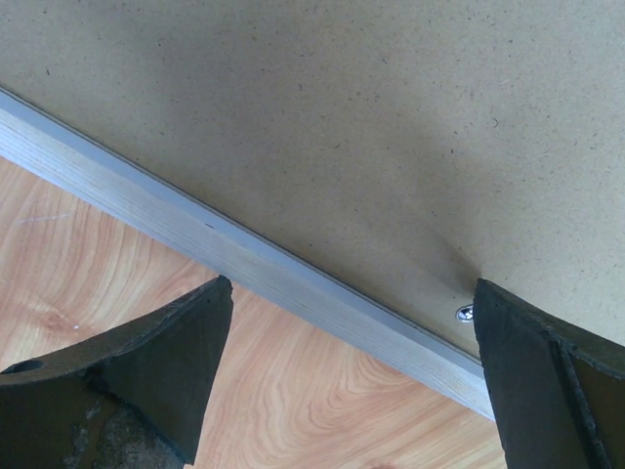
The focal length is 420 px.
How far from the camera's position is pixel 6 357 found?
213 mm

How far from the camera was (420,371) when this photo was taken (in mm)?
156

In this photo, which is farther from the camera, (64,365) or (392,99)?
(392,99)

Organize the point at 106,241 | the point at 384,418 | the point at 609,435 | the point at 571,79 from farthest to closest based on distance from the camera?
the point at 384,418, the point at 106,241, the point at 571,79, the point at 609,435

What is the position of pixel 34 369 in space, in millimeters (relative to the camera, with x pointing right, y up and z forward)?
(-46, -23, 75)

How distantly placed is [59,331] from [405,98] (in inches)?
7.15

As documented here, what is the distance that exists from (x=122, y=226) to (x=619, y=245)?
0.179 m

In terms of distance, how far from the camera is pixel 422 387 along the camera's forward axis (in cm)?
18.7

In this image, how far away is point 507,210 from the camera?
5.15 inches

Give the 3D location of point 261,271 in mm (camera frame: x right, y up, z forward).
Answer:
(-17, -12, 145)

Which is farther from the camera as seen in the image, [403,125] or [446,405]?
[446,405]

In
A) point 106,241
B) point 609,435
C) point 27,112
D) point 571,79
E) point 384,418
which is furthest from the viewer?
point 384,418

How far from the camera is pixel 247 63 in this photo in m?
0.123

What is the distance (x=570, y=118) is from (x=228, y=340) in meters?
0.156

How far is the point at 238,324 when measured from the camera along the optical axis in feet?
0.604

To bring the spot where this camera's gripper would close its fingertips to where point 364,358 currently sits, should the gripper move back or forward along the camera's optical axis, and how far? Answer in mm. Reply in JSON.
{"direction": "forward", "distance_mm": 34}

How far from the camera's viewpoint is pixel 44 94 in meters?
0.137

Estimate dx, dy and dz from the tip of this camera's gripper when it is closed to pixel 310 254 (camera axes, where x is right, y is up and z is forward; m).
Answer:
(-0.015, 0.012, 0.002)

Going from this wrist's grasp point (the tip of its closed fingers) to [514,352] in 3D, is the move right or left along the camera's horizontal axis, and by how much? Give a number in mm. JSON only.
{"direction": "right", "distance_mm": 39}

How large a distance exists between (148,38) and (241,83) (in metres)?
0.028

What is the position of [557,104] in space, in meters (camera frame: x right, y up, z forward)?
(0.070, 0.037, 0.114)

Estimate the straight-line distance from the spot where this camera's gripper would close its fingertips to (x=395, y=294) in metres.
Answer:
0.018

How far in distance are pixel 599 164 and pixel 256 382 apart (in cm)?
16.5

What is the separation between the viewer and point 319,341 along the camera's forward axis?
0.598 feet

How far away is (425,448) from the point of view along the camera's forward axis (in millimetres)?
206

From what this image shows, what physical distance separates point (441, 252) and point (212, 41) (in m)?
0.096
